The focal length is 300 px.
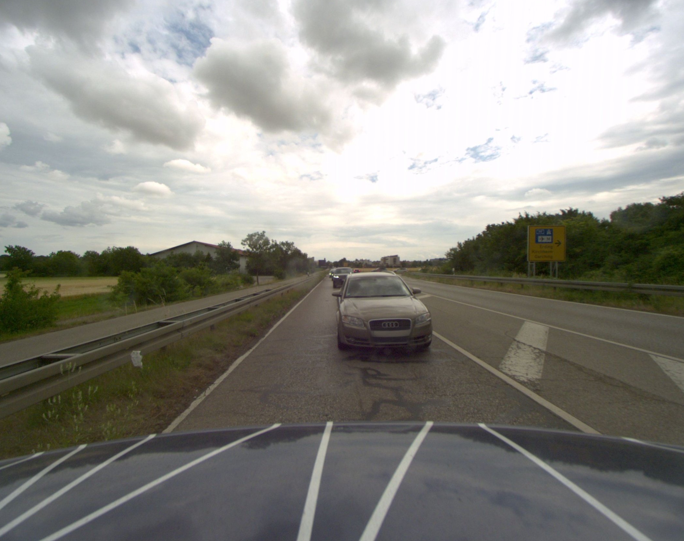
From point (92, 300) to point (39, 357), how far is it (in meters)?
22.5

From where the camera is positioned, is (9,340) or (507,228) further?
(507,228)

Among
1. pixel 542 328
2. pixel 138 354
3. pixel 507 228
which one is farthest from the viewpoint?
pixel 507 228

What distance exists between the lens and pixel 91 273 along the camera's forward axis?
69.1 m

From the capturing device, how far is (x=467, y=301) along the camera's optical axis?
13444 millimetres

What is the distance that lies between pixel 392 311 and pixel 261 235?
33460mm

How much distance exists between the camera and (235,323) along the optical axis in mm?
8026

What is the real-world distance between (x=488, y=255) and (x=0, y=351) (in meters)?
33.1

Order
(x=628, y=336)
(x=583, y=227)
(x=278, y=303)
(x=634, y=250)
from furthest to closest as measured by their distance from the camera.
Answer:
(x=583, y=227) > (x=634, y=250) > (x=278, y=303) > (x=628, y=336)

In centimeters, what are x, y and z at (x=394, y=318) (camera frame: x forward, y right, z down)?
(515, 88, 83)

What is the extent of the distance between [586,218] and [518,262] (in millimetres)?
6051

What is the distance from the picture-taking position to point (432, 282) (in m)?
28.4

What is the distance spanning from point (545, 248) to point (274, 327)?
1592cm

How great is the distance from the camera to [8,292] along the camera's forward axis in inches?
343

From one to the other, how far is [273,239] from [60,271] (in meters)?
70.1

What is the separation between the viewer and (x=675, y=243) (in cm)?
1873

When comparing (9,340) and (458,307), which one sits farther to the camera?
(458,307)

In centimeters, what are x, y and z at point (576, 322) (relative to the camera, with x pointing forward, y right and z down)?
(836, 640, 142)

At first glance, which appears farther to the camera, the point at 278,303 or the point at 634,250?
the point at 634,250

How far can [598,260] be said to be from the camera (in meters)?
22.5

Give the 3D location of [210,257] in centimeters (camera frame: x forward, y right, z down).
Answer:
(7244, -3308, -325)

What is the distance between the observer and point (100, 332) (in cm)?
845

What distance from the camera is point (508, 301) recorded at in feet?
43.0
